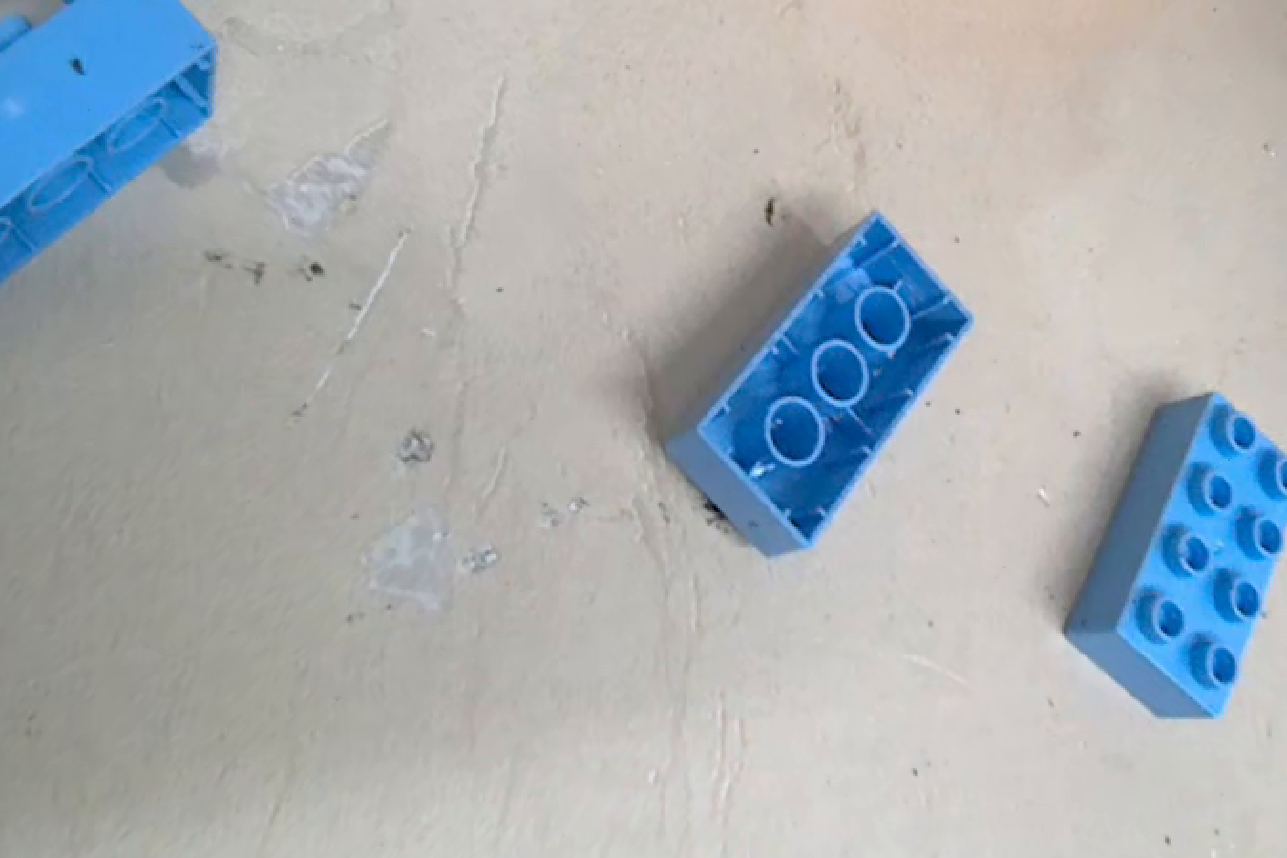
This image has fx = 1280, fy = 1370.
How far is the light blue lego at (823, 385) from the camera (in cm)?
25.8
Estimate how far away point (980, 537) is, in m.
0.29
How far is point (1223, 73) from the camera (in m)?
0.35
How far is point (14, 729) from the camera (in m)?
0.21
